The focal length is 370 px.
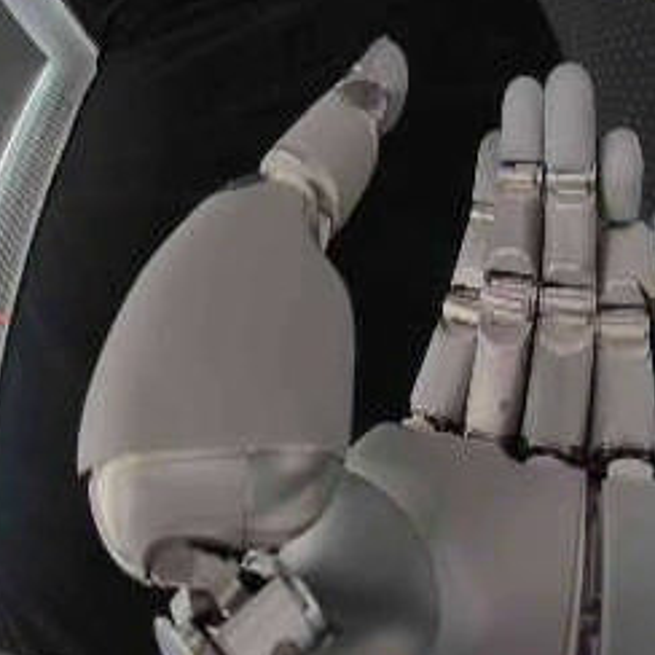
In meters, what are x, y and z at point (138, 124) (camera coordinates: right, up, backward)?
(-0.741, 0.565, -1.216)

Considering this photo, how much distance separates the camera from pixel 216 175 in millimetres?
981

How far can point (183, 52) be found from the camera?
3.989ft

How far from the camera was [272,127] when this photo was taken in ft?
3.09

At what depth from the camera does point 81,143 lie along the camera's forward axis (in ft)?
4.54

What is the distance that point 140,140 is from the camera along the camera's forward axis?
118.3 cm

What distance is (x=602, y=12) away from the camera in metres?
0.19

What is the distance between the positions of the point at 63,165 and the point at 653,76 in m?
1.98

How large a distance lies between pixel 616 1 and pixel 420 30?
2.594 feet

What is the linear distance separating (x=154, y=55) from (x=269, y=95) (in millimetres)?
764

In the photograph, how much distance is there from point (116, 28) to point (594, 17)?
86.05 inches

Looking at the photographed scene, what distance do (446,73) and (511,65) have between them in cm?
16.3

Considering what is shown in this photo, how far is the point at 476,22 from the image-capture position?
0.76 metres

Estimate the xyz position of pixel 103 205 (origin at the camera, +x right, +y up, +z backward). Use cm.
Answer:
(-82.6, 30.7, -119.0)

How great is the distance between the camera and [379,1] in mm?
891

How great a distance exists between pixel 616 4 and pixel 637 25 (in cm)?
3.3

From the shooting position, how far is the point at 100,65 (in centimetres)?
151.7

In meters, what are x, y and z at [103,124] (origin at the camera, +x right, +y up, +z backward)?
(-0.994, 0.627, -1.337)
